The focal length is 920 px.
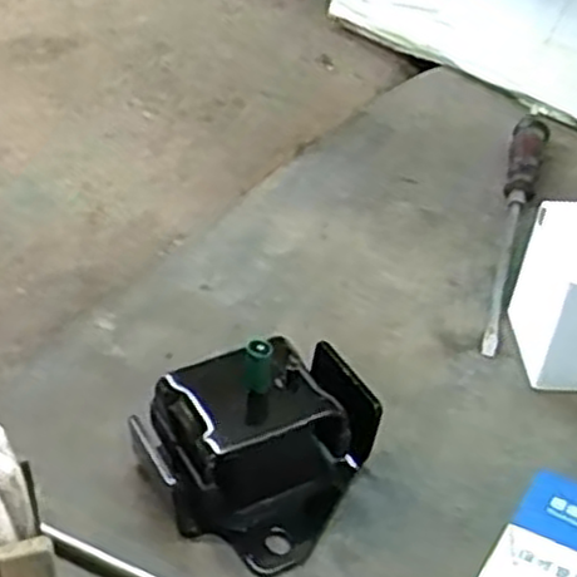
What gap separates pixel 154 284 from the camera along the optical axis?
55.9 centimetres

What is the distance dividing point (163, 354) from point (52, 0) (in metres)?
0.61

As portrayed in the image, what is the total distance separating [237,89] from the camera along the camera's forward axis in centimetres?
82.1

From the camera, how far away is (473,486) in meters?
0.45

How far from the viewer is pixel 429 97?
77.8 cm

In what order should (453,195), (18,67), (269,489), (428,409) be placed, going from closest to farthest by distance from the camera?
(269,489)
(428,409)
(453,195)
(18,67)

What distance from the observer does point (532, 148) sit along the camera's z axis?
664 mm

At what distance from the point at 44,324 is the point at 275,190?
0.19 meters

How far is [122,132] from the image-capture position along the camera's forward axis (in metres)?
0.74

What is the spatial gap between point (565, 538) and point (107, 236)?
1.158 ft

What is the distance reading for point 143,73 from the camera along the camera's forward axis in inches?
33.13

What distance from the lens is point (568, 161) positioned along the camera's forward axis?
0.71 meters

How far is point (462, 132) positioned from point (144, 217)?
259 mm

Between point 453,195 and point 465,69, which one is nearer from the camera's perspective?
point 453,195

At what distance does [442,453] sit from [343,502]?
2.46 inches

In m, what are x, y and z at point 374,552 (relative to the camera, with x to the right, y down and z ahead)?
(0.039, 0.120, 0.417)

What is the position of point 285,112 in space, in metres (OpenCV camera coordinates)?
(-0.003, -0.151, 0.795)

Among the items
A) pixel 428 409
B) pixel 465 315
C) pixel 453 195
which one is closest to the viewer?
pixel 428 409

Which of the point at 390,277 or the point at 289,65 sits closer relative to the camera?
the point at 390,277

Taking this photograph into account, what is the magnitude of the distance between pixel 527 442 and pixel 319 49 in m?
0.54

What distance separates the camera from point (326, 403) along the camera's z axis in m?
0.41

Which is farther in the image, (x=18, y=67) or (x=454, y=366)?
(x=18, y=67)

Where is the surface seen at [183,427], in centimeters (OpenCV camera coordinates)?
(-4.7, 6.3, 41.1)
